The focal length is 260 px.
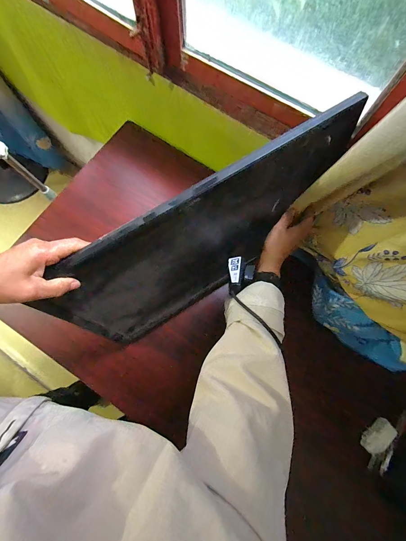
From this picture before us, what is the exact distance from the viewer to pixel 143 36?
0.44m

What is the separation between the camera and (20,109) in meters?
1.17

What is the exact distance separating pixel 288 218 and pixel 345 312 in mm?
244

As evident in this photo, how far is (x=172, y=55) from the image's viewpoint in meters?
0.47

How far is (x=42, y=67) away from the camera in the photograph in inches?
33.93

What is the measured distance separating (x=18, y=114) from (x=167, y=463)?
1562mm

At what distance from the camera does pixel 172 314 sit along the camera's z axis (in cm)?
57.9

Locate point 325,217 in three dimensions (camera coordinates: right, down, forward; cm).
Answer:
(24.0, -10.3, 50.0)

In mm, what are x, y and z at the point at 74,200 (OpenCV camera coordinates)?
(-345, -188, 687)

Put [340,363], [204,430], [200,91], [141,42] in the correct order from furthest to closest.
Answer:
[340,363] → [200,91] → [141,42] → [204,430]

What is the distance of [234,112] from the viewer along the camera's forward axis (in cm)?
51.4

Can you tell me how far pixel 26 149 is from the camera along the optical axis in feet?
4.43

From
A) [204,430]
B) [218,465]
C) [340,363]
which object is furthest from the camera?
[340,363]

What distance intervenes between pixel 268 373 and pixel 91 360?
0.41 meters

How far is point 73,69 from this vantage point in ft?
2.94

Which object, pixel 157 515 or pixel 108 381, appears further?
pixel 108 381

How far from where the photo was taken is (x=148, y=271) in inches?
16.10

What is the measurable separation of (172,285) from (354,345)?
0.43 m

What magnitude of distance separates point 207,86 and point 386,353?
67.3cm

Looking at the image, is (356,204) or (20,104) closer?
(356,204)

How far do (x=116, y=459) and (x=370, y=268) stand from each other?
0.42m

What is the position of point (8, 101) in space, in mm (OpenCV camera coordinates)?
(-872, -757, 1146)
